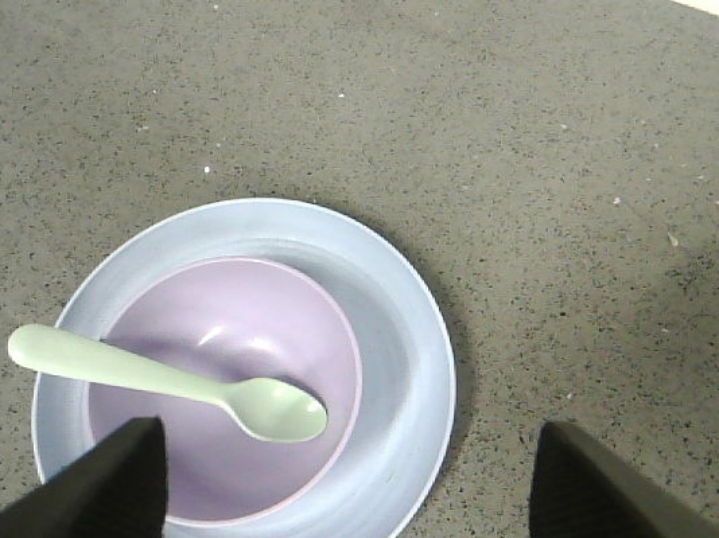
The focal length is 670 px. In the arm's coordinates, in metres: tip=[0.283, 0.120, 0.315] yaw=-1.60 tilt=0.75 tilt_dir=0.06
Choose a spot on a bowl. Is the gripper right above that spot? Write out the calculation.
Bowl: at (225, 319)
Where the gripper would land: (381, 529)
Offset right in the picture: about -0.087 m
Offset up in the picture: about 0.112 m
Picture right, in the arm's axes = (cos(yaw), sin(yaw)) = (cos(-1.60), sin(-1.60)) = (-0.029, -1.000)
Picture up, in the arm's axes = (-sin(yaw), cos(yaw)) = (1.000, -0.029)
Move = offset right * picture right + offset up * picture up = -0.087 * (-0.029, -1.000) + 0.112 * (1.000, -0.029) = (0.115, 0.084) m
Goal = tip + move = (0.283, 0.120) + (0.115, 0.084) = (0.398, 0.204) m
Distance to move = sqrt(0.115^2 + 0.084^2) = 0.142 m
Lined up (within 0.02 m)? 0.142 >= 0.02, so no
